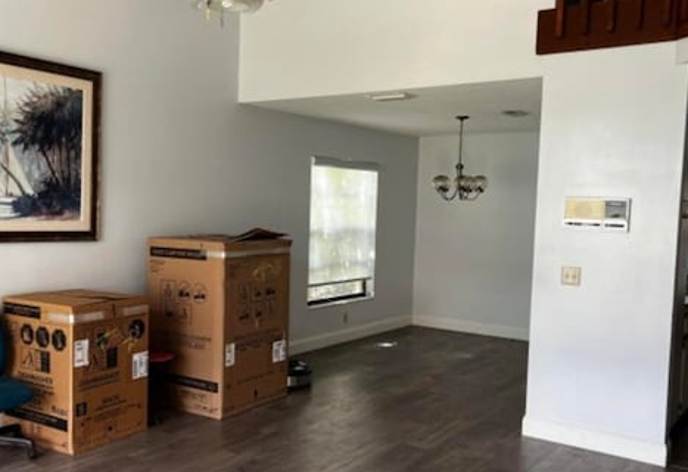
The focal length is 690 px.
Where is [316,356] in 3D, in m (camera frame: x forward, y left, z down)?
(6.83, 0.28, 1.20)

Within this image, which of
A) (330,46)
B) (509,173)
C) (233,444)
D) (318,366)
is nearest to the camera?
(233,444)

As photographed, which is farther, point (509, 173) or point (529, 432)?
point (509, 173)

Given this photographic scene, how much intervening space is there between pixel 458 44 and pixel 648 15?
3.86ft

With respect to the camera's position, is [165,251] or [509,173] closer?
[165,251]

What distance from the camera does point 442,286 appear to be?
8685 mm

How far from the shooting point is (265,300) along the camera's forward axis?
202 inches

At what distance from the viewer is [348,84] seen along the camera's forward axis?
208 inches

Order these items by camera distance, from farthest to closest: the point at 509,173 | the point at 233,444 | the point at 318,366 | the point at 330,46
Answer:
the point at 509,173
the point at 318,366
the point at 330,46
the point at 233,444

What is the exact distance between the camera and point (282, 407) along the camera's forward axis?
198 inches

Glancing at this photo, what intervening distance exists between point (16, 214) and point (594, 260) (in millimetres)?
3626

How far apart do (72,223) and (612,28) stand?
3.64 metres

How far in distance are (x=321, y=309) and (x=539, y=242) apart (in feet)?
10.3

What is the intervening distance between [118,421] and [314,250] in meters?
3.36

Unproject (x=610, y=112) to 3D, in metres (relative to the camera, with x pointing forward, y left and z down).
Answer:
(4.30, -1.62, -0.75)

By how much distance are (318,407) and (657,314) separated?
2376 mm

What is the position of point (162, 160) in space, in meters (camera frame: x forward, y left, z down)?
(5.23, 1.40, -0.59)

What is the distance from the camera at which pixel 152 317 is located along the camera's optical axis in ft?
16.3

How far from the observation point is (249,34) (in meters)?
5.82

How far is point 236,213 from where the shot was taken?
6.01m

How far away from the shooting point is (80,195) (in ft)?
15.1

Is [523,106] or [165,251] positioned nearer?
[165,251]

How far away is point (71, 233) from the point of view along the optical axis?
4555 millimetres
